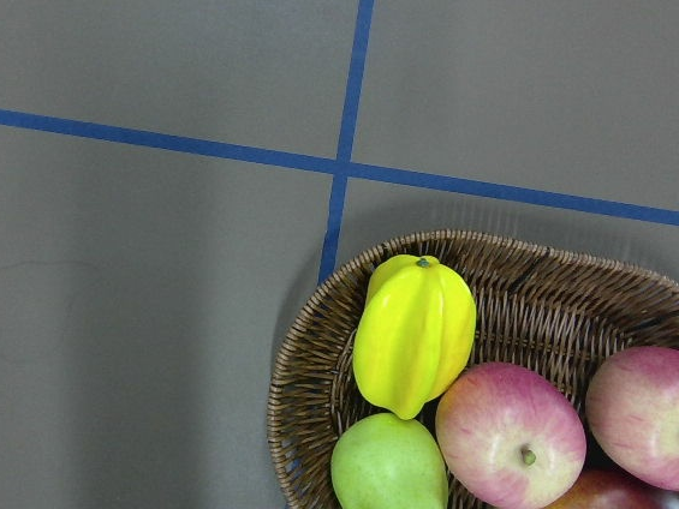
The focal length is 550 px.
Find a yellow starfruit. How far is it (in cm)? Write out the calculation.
Position in the image: (412, 343)
Edge pixels: (395, 414), (434, 257)
Size in the image = sqrt((434 - 395)^2 + (414 - 257)^2) = 162 px
Physical size ≈ 10.0 cm
Depth = focal length * physical size / size in the image = 550 * 10.0 / 162 = 34.0 cm
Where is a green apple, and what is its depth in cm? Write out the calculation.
Position in the image: (386, 457)
Edge pixels: (331, 460), (442, 460)
Size in the image = 442 - 331 = 111 px
Physical size ≈ 6.9 cm
Depth = focal length * physical size / size in the image = 550 * 6.9 / 111 = 34.2 cm
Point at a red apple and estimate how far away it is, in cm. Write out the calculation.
Position in the image: (508, 431)
Edge pixels: (462, 484), (557, 389)
Size in the image = sqrt((557 - 462)^2 + (484 - 389)^2) = 134 px
Physical size ≈ 7.8 cm
Depth = focal length * physical size / size in the image = 550 * 7.8 / 134 = 32.0 cm
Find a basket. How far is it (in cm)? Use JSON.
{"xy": [557, 310], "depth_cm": 37.8}
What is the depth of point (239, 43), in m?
0.378
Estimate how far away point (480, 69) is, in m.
0.386
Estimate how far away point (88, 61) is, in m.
0.374
